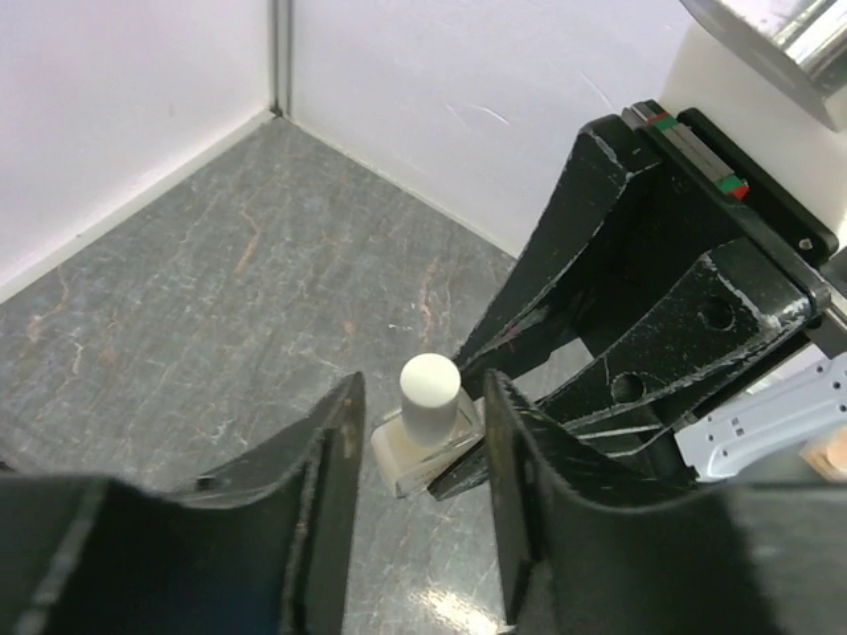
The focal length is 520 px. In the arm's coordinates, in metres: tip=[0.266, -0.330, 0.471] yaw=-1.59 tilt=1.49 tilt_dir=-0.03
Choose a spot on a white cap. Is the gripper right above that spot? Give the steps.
White cap: at (430, 380)
Going straight down, the gripper lands at: (425, 384)
Error right in the image ≈ -0.002 m
Error up in the image ≈ -0.007 m
Image right, in the arm's axes = (cos(yaw), sin(yaw)) = (cos(-1.59), sin(-1.59)) = (-0.019, -1.000)
Image up, in the arm's axes = (-sin(yaw), cos(yaw)) = (1.000, -0.019)
Move = error right · image right + error up · image up = -0.002 · (-0.019, -1.000) + (-0.007) · (1.000, -0.019) = (-0.007, 0.002) m
New position = tip + move = (0.266, -0.330) + (-0.007, 0.002) = (0.259, -0.328) m
Distance to move = √((-0.007)² + 0.002²) = 0.007 m
Lined up (within 0.02 m)? 0.007 < 0.02, so yes
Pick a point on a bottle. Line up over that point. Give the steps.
Bottle: at (437, 423)
Going straight down, the gripper lands at: (425, 384)
Error right in the image ≈ 0.003 m
Error up in the image ≈ -0.013 m
Image right, in the arm's axes = (cos(yaw), sin(yaw)) = (cos(-1.59), sin(-1.59)) = (-0.019, -1.000)
Image up, in the arm's axes = (-sin(yaw), cos(yaw)) = (1.000, -0.019)
Move = error right · image right + error up · image up = 0.003 · (-0.019, -1.000) + (-0.013) · (1.000, -0.019) = (-0.013, -0.003) m
New position = tip + move = (0.266, -0.330) + (-0.013, -0.003) = (0.253, -0.333) m
Distance to move = √((-0.013)² + (-0.003)²) = 0.013 m
Lined up before moving (within 0.02 m)? 0.013 < 0.02, so yes
